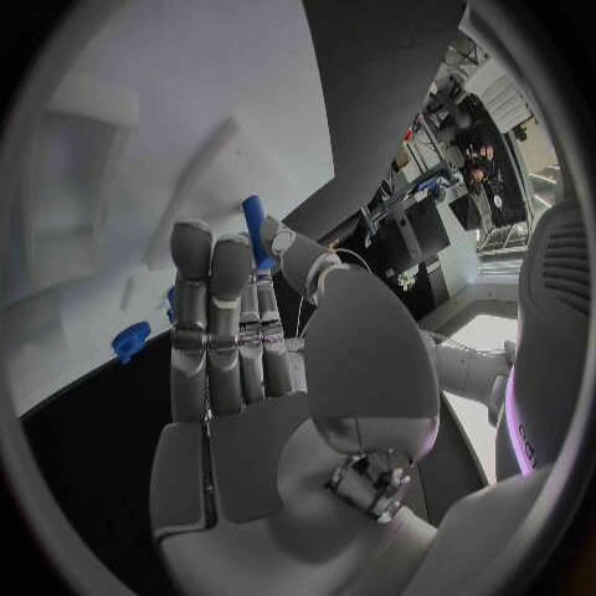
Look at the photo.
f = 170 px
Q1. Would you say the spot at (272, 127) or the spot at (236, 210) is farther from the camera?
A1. Probably the spot at (236, 210).

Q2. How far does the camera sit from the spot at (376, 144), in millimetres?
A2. Approximately 170 millimeters.

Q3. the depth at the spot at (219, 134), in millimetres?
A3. About 64 millimeters.

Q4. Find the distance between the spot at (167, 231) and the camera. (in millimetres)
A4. Close to 92 millimeters.

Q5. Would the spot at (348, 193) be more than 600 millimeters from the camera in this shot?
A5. nope

